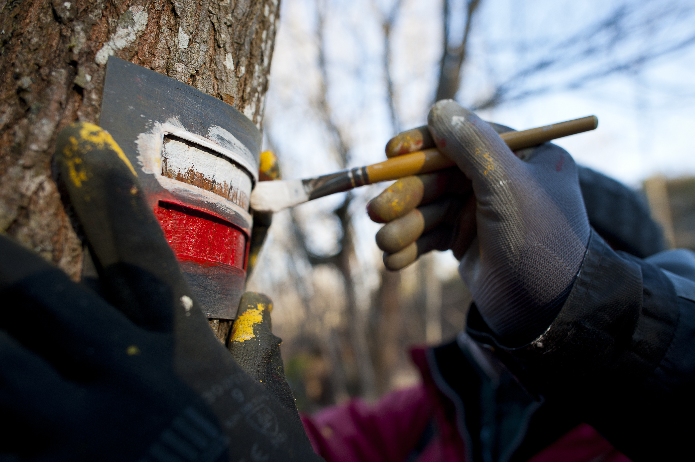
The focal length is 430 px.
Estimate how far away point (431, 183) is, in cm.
25.7
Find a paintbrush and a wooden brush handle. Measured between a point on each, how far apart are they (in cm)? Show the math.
Paintbrush: pixel (395, 168), depth ~ 24.9 cm
Wooden brush handle: pixel (441, 161), depth ~ 25.2 cm
Difference in the image plane ~ 2.7 cm
Depth difference = 25.2 - 24.9 = 0.3 cm
Distance = sqrt(difference in the image plane**2 + depth difference**2) = sqrt(2.7**2 + 0.3**2) = 2.7 cm
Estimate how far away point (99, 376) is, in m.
0.130
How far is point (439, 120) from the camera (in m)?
0.244
